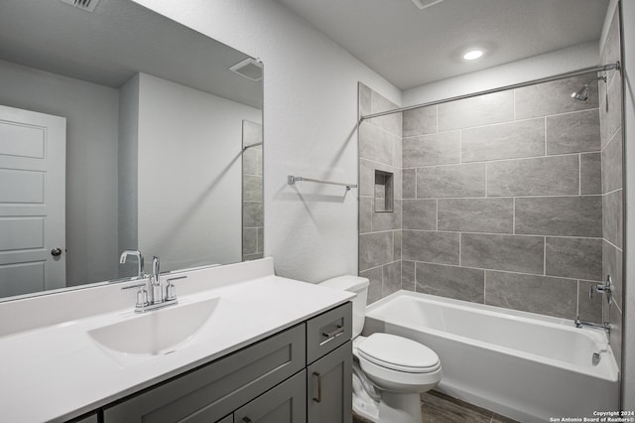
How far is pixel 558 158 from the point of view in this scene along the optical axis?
7.43 feet

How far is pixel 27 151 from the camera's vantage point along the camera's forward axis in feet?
3.18

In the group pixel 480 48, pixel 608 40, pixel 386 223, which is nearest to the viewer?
pixel 608 40

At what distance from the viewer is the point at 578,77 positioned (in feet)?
7.19

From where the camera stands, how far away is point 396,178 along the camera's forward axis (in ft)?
9.64

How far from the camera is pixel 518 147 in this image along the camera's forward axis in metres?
2.42

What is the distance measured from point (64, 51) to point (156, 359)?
3.49ft

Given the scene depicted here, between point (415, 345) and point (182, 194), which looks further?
point (415, 345)

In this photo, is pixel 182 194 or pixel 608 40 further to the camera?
pixel 608 40

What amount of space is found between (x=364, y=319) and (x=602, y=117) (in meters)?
2.09

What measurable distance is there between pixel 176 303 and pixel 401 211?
2.32 m

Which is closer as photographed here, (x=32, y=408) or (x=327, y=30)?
(x=32, y=408)

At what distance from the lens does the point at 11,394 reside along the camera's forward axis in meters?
0.61

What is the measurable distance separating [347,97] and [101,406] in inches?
88.0

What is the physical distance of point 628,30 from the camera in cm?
142

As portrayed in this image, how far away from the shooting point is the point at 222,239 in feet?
4.88

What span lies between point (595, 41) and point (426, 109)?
1215 millimetres

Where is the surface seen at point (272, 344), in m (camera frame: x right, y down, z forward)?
(-0.14, 0.41, 0.95)

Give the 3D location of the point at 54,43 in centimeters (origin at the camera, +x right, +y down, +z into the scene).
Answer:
(-88, -56, 102)

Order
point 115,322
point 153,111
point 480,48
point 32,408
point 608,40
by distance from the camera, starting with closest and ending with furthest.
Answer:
point 32,408 → point 115,322 → point 153,111 → point 608,40 → point 480,48

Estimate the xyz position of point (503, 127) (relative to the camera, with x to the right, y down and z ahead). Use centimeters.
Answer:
(151, -68, 249)

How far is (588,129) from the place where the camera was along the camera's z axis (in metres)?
2.15

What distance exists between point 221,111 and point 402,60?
5.46ft
